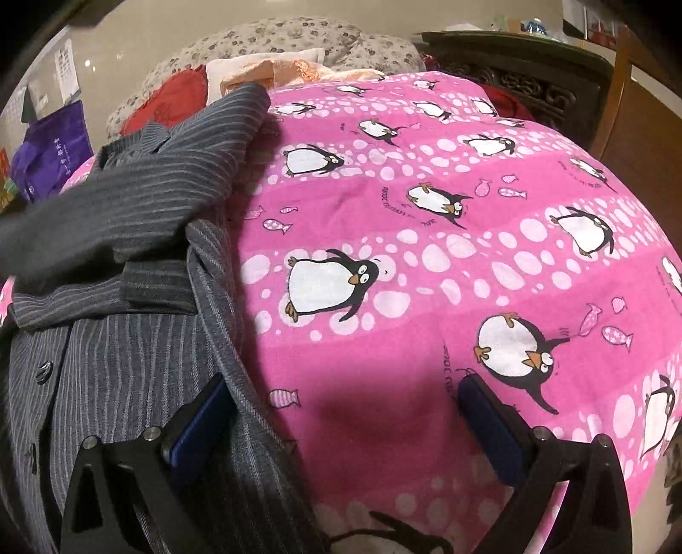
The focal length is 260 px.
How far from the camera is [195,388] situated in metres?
0.10

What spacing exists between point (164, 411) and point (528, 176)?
297 mm

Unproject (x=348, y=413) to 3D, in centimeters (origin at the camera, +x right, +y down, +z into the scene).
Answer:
(0.2, 4.6, 10.0)

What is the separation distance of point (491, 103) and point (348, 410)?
60.8cm

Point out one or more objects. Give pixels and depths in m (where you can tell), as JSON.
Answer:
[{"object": "dark grey pinstriped suit jacket", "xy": [128, 222], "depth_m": 0.121}, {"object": "pink penguin-print cover", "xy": [448, 239], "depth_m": 0.157}, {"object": "purple bag", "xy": [51, 149]}, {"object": "red cushion", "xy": [171, 102]}, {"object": "dark carved cabinet", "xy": [533, 77]}]

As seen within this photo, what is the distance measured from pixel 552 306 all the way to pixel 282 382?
0.15m

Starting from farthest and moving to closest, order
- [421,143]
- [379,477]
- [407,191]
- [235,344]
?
1. [421,143]
2. [407,191]
3. [235,344]
4. [379,477]

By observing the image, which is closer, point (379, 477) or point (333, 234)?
point (379, 477)

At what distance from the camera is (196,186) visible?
0.14 metres

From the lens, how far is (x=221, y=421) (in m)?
0.09

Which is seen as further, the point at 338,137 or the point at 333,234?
the point at 338,137

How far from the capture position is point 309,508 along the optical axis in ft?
0.24

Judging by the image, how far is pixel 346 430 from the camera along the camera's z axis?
0.10 m

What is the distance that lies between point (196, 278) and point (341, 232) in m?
0.09

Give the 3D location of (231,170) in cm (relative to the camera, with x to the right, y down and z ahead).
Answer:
(-8.3, -9.6, 16.6)

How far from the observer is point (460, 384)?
0.10m

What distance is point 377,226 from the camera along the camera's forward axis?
16.9 centimetres

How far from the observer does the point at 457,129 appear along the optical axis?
239 mm
